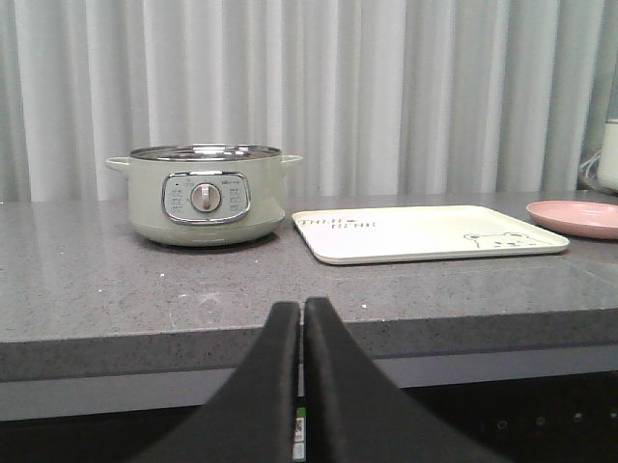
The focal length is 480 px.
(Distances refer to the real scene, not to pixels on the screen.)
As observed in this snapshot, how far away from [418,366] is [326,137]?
66.9 cm

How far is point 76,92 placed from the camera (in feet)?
3.426

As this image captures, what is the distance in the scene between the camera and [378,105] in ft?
3.568

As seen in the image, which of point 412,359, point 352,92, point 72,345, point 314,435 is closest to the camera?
point 314,435

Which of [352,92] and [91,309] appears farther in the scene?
[352,92]

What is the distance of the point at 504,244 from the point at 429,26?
1.923ft

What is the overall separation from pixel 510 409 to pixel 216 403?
557 millimetres

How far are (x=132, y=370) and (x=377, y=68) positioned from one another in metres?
0.845

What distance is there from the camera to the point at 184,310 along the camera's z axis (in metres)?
0.498

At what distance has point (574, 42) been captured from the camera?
3.763 ft

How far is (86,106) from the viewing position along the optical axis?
3.395 ft

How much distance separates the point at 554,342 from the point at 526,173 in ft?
2.485

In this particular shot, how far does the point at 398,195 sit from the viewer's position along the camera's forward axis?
111.7cm

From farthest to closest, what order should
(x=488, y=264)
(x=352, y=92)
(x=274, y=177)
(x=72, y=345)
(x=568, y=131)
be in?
(x=568, y=131)
(x=352, y=92)
(x=274, y=177)
(x=488, y=264)
(x=72, y=345)

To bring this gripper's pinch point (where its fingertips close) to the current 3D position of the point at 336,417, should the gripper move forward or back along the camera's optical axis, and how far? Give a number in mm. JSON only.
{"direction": "back", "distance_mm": 51}

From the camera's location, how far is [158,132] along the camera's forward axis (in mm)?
1031

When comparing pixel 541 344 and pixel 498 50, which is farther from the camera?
pixel 498 50

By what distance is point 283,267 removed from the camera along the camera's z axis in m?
0.621

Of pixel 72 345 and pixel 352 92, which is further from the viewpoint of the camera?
pixel 352 92

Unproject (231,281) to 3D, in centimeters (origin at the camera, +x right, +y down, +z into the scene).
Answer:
(-8.0, 8.4, 57.5)

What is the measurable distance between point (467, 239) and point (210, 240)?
38.8 cm

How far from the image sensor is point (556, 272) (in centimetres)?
60.8

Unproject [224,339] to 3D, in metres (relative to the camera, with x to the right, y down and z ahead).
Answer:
(-0.070, 0.122, 0.461)

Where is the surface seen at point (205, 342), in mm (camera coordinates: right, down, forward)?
(-89, 126, 460)

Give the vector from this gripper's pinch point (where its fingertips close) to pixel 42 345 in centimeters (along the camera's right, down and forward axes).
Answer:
(-23.2, 9.2, 31.9)

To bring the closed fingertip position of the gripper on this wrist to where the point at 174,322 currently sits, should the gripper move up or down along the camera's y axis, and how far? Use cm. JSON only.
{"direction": "down", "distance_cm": 7.9}

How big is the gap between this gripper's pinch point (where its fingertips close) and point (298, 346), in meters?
0.021
